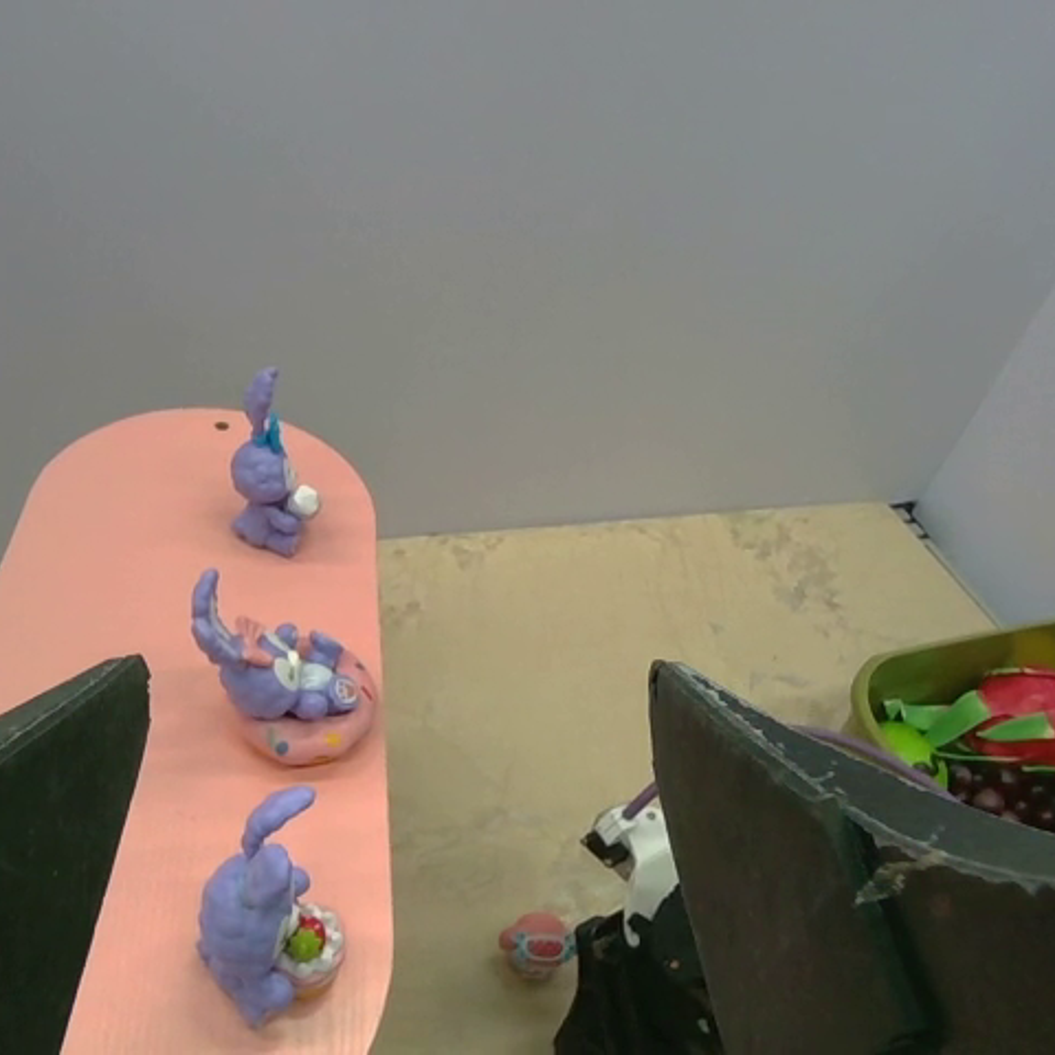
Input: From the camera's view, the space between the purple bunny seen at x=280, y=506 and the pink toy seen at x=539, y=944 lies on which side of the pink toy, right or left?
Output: left
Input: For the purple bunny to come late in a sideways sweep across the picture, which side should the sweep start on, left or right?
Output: right
